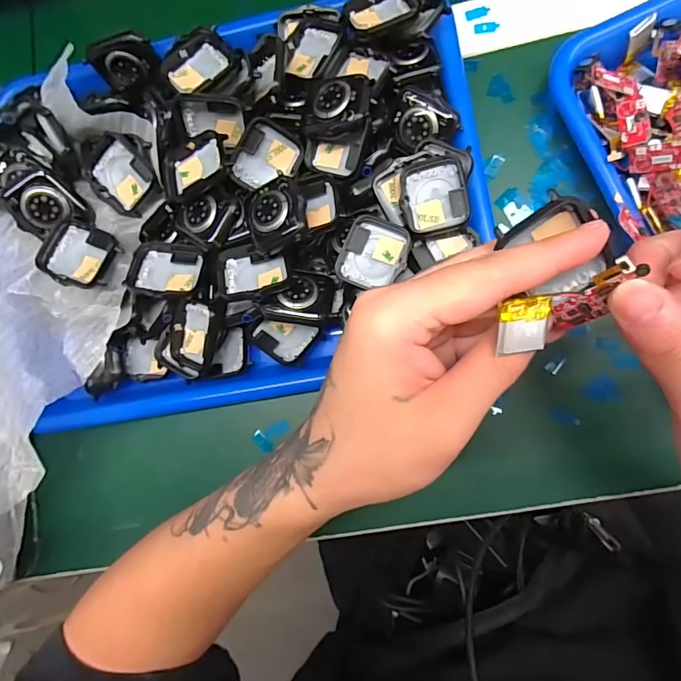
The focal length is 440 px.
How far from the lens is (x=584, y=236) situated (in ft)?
0.472

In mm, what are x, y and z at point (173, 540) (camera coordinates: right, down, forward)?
(-80, 98, 235)

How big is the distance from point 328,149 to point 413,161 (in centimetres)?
5.7

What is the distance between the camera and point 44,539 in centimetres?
34.1

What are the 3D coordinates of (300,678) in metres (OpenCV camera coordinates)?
(-0.028, 0.261, 0.363)

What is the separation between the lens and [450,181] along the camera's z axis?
25.2cm

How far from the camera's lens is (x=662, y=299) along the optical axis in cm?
14.0

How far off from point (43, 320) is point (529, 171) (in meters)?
0.322

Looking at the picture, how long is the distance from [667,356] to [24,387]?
314 mm

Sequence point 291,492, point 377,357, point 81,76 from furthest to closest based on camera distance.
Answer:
point 81,76 > point 291,492 > point 377,357

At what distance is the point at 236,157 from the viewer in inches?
10.63

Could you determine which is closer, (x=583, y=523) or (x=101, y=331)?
(x=101, y=331)

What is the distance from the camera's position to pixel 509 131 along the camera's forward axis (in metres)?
0.283

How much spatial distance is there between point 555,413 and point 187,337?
0.243m

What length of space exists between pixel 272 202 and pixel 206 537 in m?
0.179

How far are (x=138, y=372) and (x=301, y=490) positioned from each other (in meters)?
0.189

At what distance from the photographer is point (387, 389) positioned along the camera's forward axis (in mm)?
158

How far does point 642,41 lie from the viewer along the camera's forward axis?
0.802ft

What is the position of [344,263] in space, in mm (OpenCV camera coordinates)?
(4, -48, 266)

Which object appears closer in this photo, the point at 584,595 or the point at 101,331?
the point at 101,331

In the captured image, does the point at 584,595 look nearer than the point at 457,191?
No

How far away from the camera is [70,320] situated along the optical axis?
0.300 metres

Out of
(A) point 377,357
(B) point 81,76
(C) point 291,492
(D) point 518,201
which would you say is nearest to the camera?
(A) point 377,357
